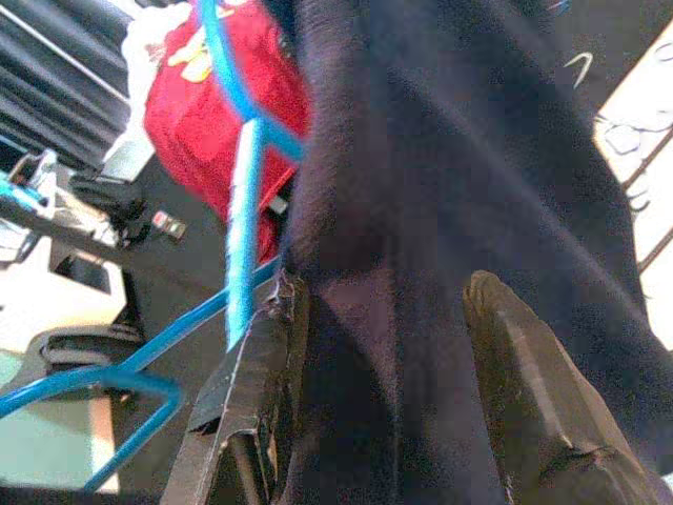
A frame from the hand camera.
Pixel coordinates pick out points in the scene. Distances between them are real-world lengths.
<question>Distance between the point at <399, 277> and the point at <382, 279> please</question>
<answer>0.5 centimeters</answer>
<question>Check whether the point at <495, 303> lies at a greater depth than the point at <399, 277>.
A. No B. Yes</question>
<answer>A</answer>
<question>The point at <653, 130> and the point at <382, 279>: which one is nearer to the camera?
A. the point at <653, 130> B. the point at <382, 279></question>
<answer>B</answer>
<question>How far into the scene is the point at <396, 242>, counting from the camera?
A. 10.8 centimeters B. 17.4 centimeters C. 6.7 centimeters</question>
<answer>A</answer>
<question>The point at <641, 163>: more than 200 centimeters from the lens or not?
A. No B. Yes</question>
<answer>A</answer>
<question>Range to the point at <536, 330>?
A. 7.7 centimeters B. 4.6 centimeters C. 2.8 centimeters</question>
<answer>A</answer>
